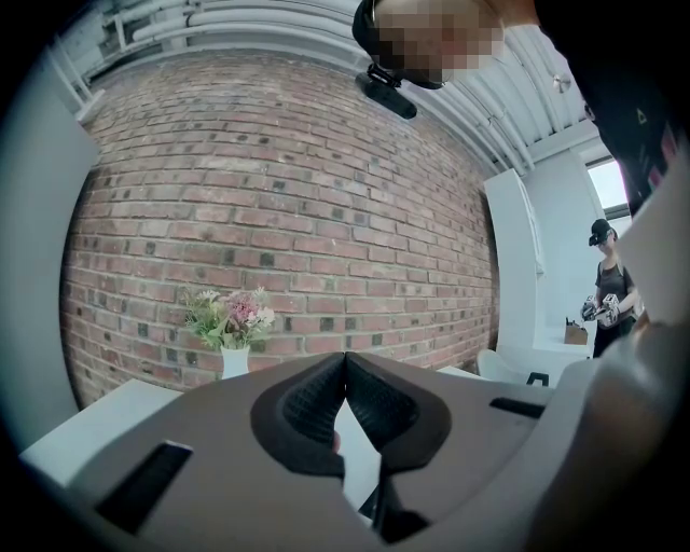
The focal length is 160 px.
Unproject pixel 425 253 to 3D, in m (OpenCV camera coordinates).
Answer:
(0.359, -0.083, 0.675)

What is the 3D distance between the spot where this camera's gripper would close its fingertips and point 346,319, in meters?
0.41

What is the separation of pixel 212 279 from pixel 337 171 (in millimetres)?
550

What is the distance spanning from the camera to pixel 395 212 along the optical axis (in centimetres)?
63.2

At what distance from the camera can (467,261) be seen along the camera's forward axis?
2.686ft

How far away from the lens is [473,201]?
0.96 m

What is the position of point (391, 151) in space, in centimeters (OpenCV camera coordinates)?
(23.5, -60.1, 68.0)

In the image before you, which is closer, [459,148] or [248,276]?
[248,276]

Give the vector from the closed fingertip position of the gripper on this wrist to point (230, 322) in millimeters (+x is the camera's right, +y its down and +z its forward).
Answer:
(-229, 44, 161)

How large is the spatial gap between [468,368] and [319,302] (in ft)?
3.33

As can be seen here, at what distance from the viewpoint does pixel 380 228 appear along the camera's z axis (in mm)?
594

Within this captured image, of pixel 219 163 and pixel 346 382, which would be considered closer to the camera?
pixel 346 382

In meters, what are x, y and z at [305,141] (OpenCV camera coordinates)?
(-0.147, -0.501, 0.515)

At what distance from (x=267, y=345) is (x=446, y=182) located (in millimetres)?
1217

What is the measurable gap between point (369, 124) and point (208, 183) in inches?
30.51

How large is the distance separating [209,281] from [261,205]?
26.8 cm

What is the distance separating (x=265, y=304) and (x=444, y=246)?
32.30 inches

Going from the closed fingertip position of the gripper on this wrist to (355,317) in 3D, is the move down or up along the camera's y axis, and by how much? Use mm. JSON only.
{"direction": "down", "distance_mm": 94}

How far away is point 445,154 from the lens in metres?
0.90

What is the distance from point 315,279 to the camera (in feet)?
1.58

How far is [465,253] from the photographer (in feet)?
2.68

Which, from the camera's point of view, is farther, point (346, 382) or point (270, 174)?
point (270, 174)

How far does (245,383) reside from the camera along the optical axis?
0.06 metres

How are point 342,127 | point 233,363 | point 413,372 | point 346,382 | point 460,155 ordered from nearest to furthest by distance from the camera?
point 413,372
point 346,382
point 233,363
point 342,127
point 460,155

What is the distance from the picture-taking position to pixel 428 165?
2.568ft

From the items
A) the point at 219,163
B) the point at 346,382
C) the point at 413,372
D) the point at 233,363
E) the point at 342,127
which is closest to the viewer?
the point at 413,372

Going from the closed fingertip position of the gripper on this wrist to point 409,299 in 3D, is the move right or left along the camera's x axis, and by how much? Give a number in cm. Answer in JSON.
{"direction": "right", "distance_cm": 24.9}
